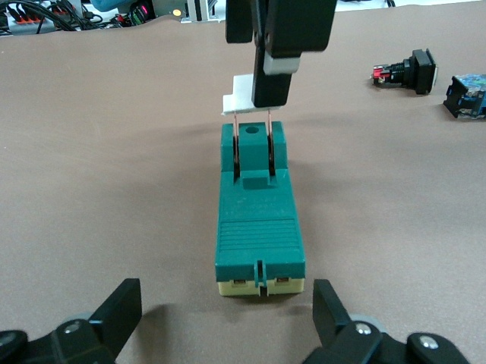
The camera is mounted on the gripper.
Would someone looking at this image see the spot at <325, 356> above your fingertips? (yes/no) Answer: No
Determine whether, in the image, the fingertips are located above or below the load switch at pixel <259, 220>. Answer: Below
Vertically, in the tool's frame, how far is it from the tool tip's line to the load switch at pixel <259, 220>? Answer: Up by 4.4 centimetres
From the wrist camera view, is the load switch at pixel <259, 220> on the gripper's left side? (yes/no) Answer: No
